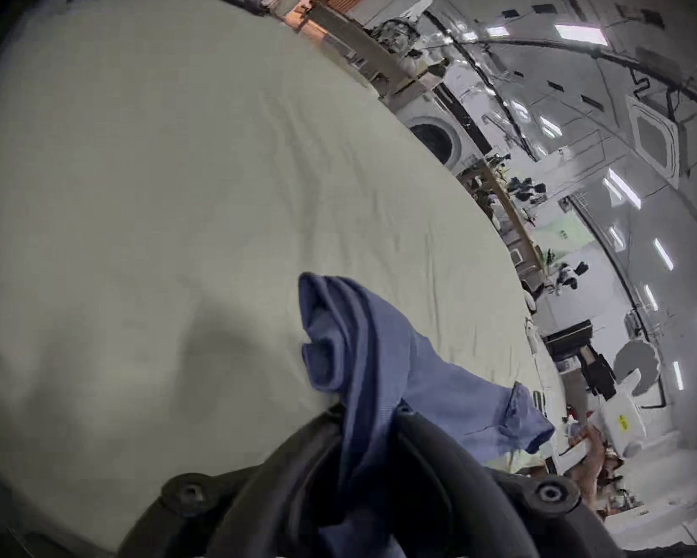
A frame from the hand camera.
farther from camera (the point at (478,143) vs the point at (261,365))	The point at (478,143)
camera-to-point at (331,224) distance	0.260 metres
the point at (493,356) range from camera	0.451 metres
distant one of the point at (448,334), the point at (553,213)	The point at (553,213)
